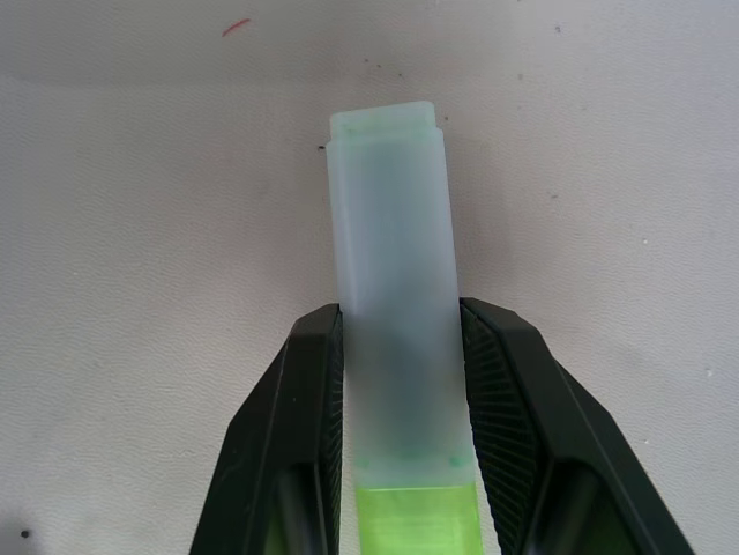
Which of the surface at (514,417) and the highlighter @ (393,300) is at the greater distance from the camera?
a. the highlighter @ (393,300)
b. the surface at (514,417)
a. the highlighter @ (393,300)
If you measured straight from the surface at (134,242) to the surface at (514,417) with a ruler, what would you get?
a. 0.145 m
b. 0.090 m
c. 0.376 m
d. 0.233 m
b. 0.090 m
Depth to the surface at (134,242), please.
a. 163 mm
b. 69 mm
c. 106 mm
c. 106 mm
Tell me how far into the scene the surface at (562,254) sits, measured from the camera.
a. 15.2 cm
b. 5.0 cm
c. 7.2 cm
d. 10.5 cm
d. 10.5 cm
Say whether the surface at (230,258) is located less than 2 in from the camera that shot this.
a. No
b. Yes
a. No
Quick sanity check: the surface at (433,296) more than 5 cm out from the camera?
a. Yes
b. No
a. Yes
